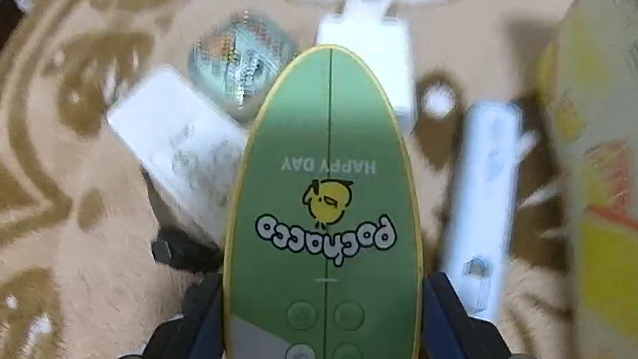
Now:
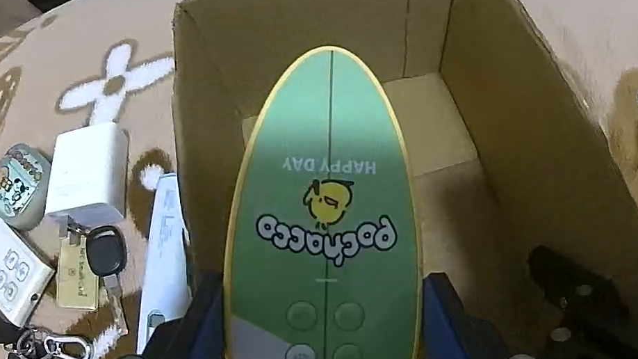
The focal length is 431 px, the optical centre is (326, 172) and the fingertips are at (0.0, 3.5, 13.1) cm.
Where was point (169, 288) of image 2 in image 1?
[498, 233]
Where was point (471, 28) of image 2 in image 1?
out of view
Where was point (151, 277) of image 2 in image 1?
[476, 216]
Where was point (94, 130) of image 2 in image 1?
[370, 26]
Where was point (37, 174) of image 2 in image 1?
[279, 55]
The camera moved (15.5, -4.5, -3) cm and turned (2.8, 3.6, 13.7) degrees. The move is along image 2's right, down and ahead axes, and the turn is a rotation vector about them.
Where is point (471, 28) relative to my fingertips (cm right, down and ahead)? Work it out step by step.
Match in image 1: out of view, so can't triangulate
Depth by eye ≈ 21.1 cm
Right of the camera ≈ 7.7 cm
Down from the camera ≈ -7.7 cm
From the fingertips = (right, down, depth) - fingertips = (7.7, -7.7, 21.1) - (0.0, 3.5, 13.1) = (7.7, -11.2, 8.0) cm
Is that point where the fingertips would close? no
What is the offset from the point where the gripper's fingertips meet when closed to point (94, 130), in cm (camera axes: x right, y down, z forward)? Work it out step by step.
Match in image 1: (370, 26)
Lens distortion: too large to triangulate
Depth by eye ≈ 25.9 cm
Right of the camera ≈ -15.7 cm
Down from the camera ≈ -2.9 cm
From the fingertips = (right, down, depth) - fingertips = (-15.7, -2.9, 25.9) - (0.0, 3.5, 13.1) = (-15.7, -6.4, 12.8) cm
Is that point where the fingertips would close? no
